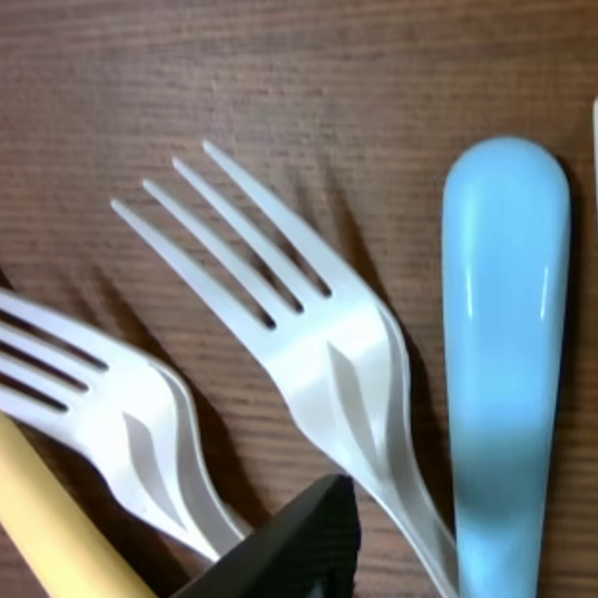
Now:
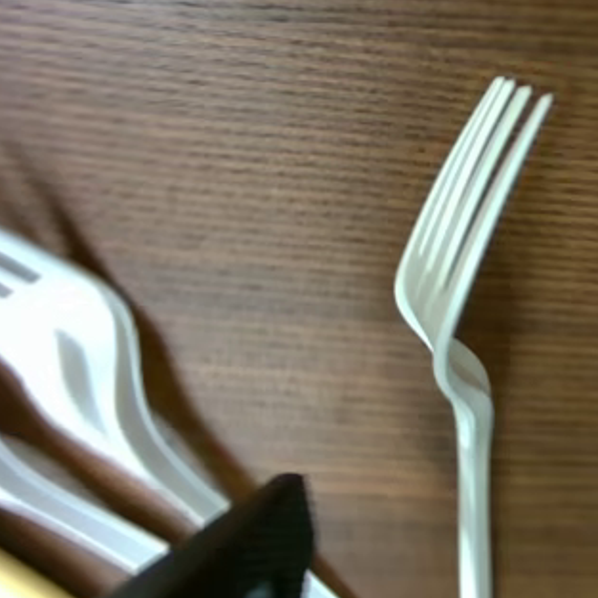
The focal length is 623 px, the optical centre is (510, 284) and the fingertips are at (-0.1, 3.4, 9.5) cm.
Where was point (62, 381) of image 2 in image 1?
[337, 400]
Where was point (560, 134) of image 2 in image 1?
out of view
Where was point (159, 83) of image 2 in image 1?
[400, 121]
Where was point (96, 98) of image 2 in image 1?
[352, 139]
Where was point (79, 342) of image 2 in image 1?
[351, 360]
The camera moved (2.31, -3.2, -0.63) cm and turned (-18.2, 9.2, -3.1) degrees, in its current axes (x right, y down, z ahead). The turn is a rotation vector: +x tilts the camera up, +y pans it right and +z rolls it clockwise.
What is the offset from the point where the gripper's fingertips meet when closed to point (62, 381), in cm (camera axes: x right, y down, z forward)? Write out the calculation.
Match in image 1: (337, 400)
Lens distortion: small
With the camera's turn undone = (337, 400) rotated by (18.2, -9.2, 3.1) degrees = (223, 188)
Disparity in y = 188 - 381 = -193 px
Pixels from centre = 188 - 284 = -96 px
Depth = (focal length × move down - pixels from centre × move ahead) / disparity = (623 × (-3.2) - (-96) × (-0.63)) / (-193) = (-1993.6 - 60.48) / (-193) = -2054.08 / (-193) = 10.6 cm
Right of the camera = (x - centre x) × depth / focal length = (62 - 510) × 10.6 / 623 = -7.6 cm
Down from the camera = (y - centre y) × depth / focal length = (381 - 284) × 10.6 / 623 = 1.7 cm
From the fingertips = (right, down, depth) - fingertips = (-7.6, 1.7, 10.6) - (-0.1, 3.4, 9.5) = (-7.5, -1.7, 1.1) cm
Between the fingers? no
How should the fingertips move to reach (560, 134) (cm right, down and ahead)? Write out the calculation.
Match in image 1: out of view, so can't triangulate
Depth ≈ 10.8 cm
Right of the camera = (x - centre x) × depth / focal length = (560 - 510) × 10.8 / 623 = 0.9 cm
Down from the camera = (y - centre y) × depth / focal length = (134 - 284) × 10.8 / 623 = -2.6 cm
From the fingertips = (right, down, depth) - fingertips = (0.9, -2.6, 10.8) - (-0.1, 3.4, 9.5) = (1.0, -6.0, 1.3) cm
Between the fingers? no
